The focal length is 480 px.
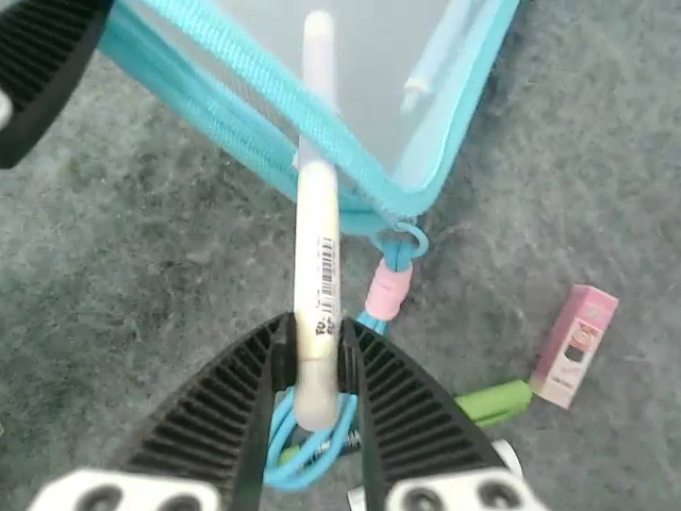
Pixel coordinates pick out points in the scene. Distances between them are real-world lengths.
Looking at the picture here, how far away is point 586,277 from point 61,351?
262 millimetres

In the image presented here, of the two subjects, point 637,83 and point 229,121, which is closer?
point 229,121

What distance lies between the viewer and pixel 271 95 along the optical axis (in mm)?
147

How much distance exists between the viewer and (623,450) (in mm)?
244

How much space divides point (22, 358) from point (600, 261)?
289 millimetres

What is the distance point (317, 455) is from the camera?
214 mm

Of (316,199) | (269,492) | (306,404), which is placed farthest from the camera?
(269,492)

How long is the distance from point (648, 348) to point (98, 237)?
0.924 feet

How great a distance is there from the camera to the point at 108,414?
22.7cm

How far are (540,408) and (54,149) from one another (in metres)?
0.270

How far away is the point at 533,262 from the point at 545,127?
0.238ft

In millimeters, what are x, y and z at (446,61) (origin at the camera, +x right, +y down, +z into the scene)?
(48, -97, 239)

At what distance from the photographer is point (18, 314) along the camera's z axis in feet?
0.743

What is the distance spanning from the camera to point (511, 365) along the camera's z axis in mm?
243

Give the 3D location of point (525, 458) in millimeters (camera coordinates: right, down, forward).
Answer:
(87, 101, 240)

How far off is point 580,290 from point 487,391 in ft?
0.227

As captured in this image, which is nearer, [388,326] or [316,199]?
[316,199]

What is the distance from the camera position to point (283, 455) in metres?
0.226

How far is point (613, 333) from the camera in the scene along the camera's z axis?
0.249 meters

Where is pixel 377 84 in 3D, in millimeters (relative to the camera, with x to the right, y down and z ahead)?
(13, -84, 235)

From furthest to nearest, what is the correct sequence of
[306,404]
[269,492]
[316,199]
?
[269,492] > [316,199] > [306,404]

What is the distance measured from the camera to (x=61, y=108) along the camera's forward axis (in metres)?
0.138

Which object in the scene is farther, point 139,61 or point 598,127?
point 598,127
